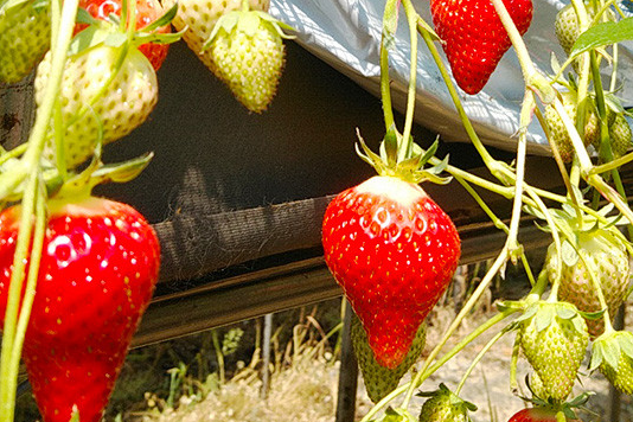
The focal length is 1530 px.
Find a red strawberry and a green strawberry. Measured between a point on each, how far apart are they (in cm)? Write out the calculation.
Red strawberry: at (74, 301), depth ≈ 35.3 cm
Green strawberry: at (100, 96), depth ≈ 34.4 cm
Gap in the image plane ≈ 4.7 cm
Depth gap = 35.3 − 34.4 = 0.9 cm
Distance = √(gap in the image plane² + depth gap²) = √(4.7² + 0.9²) = 4.8 cm
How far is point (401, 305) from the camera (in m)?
0.475
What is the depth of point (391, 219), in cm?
46.8
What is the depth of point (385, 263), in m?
0.467
